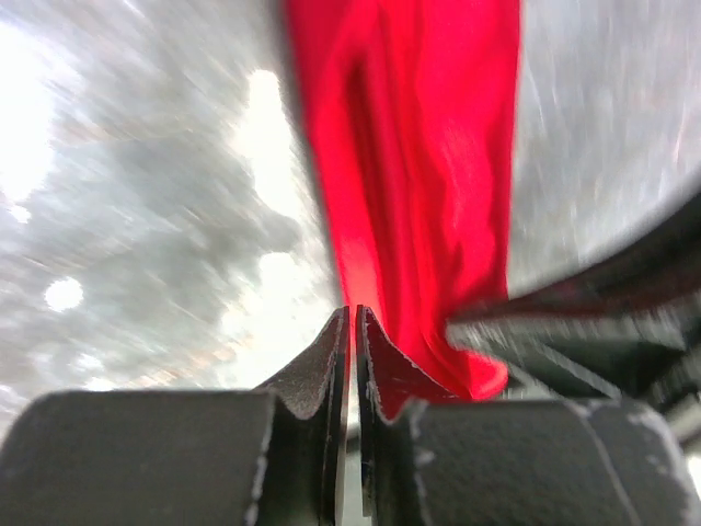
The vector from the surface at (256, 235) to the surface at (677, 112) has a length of 25 centimetres.
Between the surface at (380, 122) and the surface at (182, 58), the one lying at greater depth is the surface at (380, 122).
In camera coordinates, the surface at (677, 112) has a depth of 25 centimetres.
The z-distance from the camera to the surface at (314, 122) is 15 centimetres.
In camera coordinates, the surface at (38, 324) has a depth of 14 centimetres.
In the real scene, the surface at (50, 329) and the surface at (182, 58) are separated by 10 centimetres, point to point.
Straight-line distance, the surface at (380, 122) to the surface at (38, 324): 14 centimetres.
